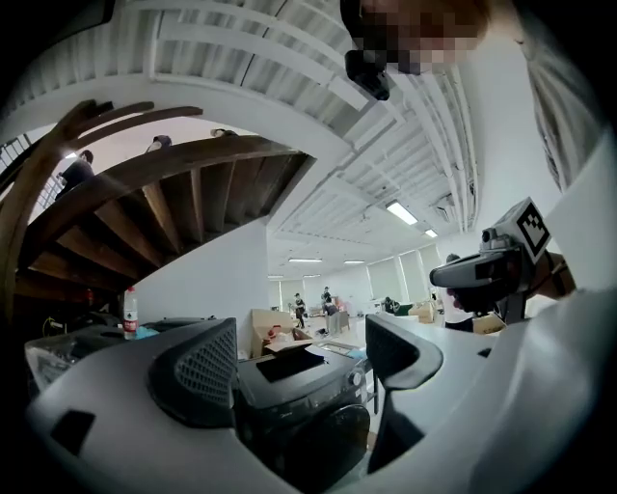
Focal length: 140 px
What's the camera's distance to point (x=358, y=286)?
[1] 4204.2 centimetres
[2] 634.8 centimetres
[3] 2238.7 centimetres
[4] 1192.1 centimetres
2
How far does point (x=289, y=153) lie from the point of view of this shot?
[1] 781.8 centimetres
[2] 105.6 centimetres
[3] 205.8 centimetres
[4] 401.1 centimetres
2
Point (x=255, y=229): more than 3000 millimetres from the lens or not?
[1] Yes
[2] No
2
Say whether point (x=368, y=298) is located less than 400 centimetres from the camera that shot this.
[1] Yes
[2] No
2
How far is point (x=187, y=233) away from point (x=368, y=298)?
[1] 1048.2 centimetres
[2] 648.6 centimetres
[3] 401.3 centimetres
2
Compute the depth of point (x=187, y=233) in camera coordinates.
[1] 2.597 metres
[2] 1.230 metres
2
